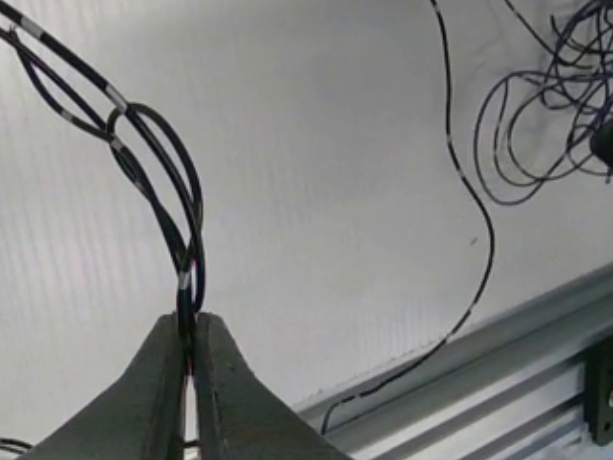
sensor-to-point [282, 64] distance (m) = 0.300
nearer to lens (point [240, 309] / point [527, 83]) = point [240, 309]
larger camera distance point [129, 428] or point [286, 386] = point [286, 386]
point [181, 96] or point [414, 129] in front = point [181, 96]
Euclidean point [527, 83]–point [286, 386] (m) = 0.191
